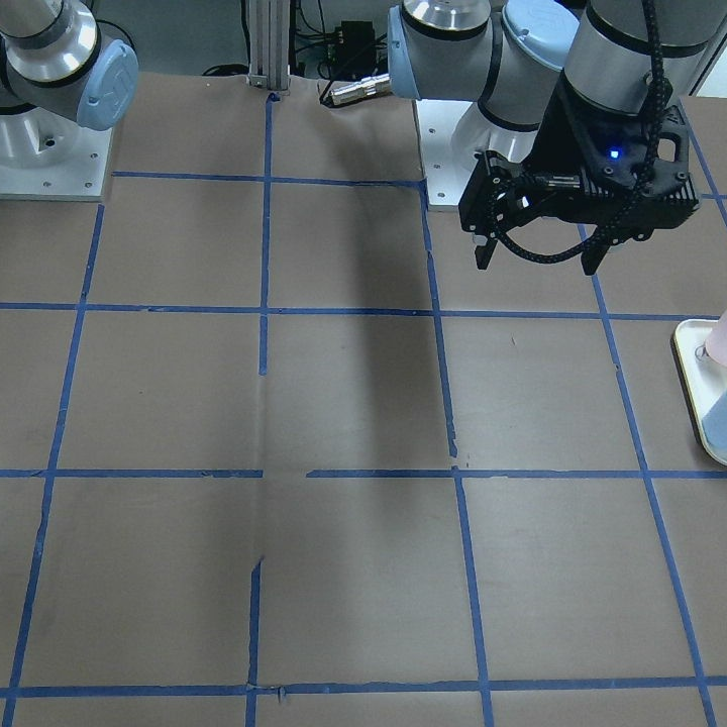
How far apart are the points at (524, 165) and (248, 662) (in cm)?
56.1
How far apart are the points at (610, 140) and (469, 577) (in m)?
0.521
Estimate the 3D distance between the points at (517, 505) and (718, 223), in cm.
59.7
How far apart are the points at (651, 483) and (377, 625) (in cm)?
38.7
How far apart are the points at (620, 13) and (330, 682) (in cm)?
65.1
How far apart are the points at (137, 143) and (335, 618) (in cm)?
77.9
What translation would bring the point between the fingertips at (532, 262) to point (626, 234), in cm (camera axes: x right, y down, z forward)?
6.4, -1.6, -3.6
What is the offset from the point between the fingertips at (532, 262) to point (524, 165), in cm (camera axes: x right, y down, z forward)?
-3.1, -5.8, -8.3
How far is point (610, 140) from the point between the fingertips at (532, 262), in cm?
15.9
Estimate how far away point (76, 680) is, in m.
0.731
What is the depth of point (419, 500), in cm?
84.1
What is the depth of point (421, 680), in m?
0.745
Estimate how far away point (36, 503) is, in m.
0.822
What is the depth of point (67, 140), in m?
1.073
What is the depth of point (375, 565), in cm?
80.2
